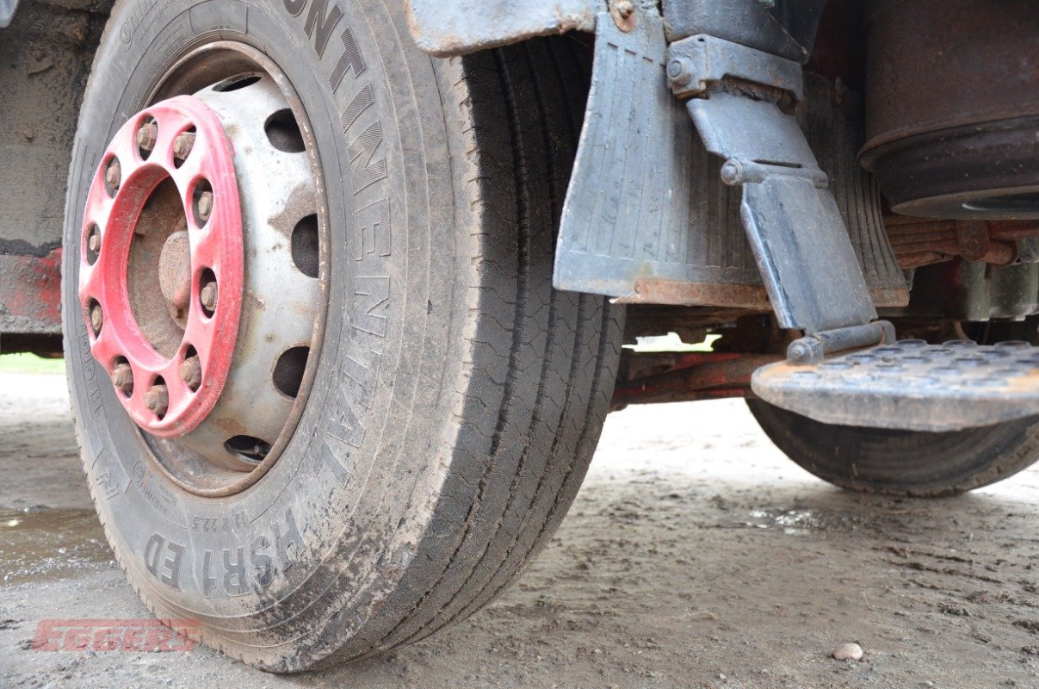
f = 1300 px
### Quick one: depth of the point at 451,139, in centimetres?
The point at 451,139 sits about 138.0 cm away.

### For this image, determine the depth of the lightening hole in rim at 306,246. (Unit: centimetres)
Roughly 156.8 cm from the viewpoint.

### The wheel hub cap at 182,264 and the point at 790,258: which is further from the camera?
The wheel hub cap at 182,264 is further away.

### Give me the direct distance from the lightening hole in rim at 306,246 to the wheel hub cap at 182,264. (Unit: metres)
0.180 m

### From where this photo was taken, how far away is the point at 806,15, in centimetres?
It's roughly 136.1 cm from the lens.

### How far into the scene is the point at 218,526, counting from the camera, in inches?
Depth: 63.0 in.

